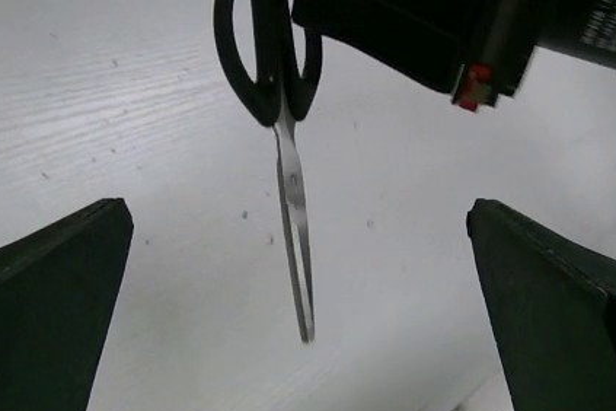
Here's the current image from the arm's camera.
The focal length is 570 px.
Question: hmm, the scissors located at (277, 96)... left of my hand or right?
(a) right (b) left
Answer: (b)

Question: How far is the scissors located at (277, 96) in front of your fingers, counting only the direction they point?
(a) 7.9 centimetres (b) 17.2 centimetres
Answer: (a)

